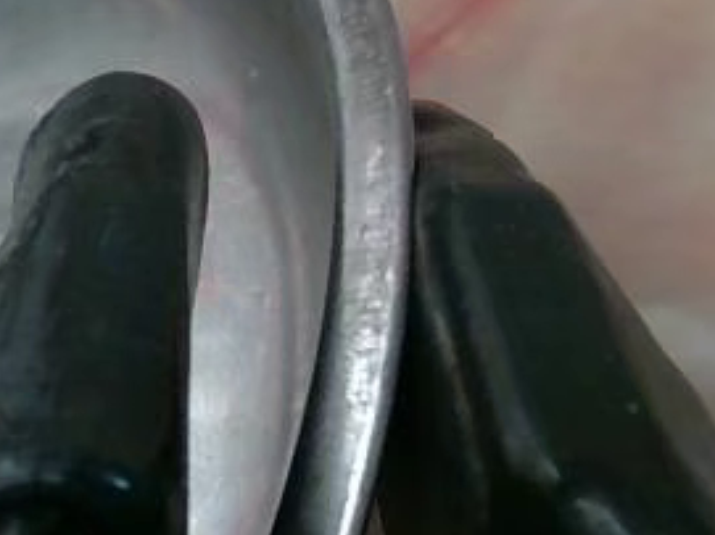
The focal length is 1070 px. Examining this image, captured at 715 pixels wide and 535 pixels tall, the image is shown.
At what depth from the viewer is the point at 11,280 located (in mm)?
65

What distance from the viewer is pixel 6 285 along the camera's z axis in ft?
0.213

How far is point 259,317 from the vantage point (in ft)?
0.413

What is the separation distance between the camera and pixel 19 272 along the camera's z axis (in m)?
0.065

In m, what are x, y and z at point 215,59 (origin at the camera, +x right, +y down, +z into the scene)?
(-0.020, -0.029, 0.147)

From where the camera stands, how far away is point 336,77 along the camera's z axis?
91mm

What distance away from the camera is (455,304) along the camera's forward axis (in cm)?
6.8

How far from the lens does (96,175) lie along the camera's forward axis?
74mm

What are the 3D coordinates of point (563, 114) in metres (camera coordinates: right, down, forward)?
(0.033, -0.025, 0.175)

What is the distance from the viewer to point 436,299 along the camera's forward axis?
69 millimetres

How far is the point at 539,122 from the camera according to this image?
0.579ft

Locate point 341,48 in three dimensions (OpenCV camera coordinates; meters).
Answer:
(-0.002, -0.019, 0.094)
